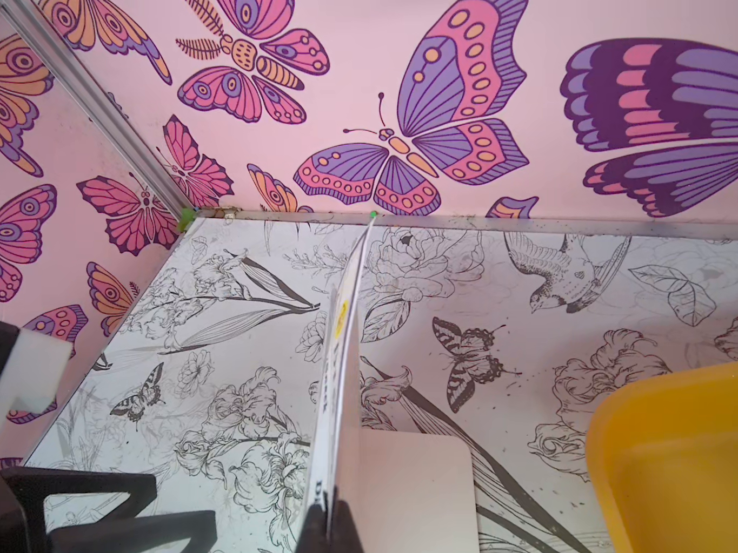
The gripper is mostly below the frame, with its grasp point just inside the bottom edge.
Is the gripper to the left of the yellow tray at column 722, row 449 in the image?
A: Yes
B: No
A
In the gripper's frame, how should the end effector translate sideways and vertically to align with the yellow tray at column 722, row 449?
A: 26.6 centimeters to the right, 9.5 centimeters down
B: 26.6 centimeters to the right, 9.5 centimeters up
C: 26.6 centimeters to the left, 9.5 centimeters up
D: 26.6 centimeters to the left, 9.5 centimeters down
A
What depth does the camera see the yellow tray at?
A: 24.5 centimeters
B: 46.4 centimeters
A
